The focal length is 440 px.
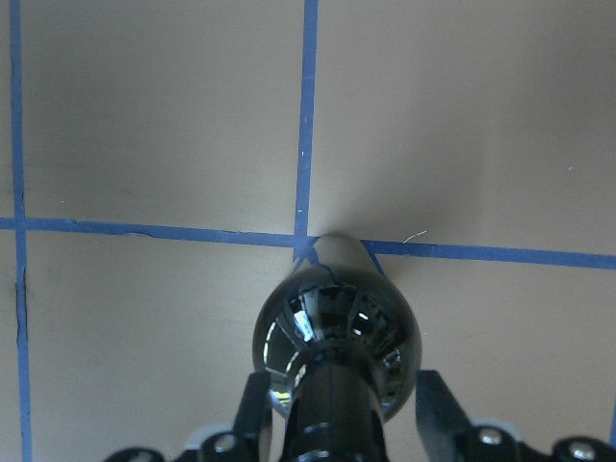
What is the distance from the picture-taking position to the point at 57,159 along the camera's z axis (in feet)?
1.195

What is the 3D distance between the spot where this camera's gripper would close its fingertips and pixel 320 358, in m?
0.015

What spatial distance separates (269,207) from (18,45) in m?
0.245

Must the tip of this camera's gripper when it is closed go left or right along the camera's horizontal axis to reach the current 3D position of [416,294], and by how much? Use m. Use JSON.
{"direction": "right", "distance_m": 0.066}

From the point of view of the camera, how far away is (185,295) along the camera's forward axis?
1.183ft

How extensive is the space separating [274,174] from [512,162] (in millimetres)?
172

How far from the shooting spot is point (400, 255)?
13.05 inches

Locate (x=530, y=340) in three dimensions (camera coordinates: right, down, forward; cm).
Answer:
(15.8, 8.2, 32.4)

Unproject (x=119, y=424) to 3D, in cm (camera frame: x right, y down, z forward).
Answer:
(-16.7, 17.0, 38.3)

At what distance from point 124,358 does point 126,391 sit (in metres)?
0.029

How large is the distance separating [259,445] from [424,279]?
9.24 inches

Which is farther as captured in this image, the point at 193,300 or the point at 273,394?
the point at 193,300

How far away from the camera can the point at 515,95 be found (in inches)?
12.12

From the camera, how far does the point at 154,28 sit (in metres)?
0.340

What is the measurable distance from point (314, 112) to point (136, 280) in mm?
198

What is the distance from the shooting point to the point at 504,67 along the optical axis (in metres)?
0.307

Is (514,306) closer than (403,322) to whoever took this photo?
No

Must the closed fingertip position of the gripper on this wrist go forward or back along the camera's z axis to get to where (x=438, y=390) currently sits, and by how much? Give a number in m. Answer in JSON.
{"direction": "back", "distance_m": 0.021}

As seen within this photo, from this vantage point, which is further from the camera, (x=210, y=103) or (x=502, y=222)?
(x=210, y=103)

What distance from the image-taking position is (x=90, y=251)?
0.369 m

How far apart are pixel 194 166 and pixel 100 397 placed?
21.7cm

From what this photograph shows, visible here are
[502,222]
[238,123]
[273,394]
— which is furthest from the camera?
[238,123]

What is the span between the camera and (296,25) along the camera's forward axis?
0.324m

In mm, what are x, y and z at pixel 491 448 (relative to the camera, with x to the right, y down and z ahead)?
(42, 52, 105)

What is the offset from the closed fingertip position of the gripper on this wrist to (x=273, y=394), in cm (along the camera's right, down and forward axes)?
(-2.6, 0.4, 1.2)

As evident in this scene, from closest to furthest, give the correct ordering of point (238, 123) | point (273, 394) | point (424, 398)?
point (424, 398) → point (273, 394) → point (238, 123)

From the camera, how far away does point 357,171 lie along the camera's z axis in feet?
1.081
